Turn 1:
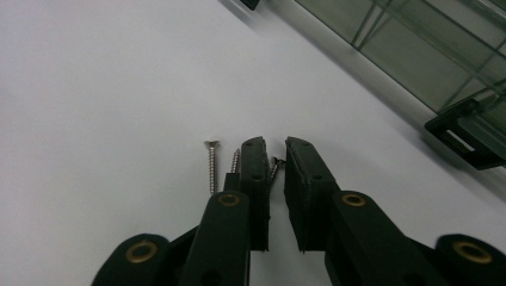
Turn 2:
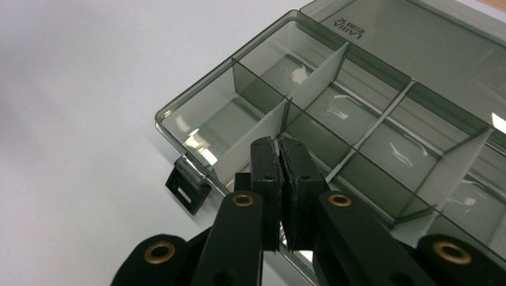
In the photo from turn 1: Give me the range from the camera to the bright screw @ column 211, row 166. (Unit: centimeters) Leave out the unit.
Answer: 11.3
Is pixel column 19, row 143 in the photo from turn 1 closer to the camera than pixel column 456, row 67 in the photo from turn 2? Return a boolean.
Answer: True
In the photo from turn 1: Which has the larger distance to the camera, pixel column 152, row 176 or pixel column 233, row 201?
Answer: pixel column 152, row 176
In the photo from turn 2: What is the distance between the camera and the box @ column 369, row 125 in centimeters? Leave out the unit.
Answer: 19.1
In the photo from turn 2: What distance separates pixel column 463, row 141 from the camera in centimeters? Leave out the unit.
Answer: 15.8
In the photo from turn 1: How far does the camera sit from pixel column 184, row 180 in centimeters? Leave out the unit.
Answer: 11.4
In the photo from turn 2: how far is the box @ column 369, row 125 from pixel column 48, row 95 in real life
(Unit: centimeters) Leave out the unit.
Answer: 25.5
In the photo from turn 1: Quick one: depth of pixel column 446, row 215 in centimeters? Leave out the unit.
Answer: 10.6
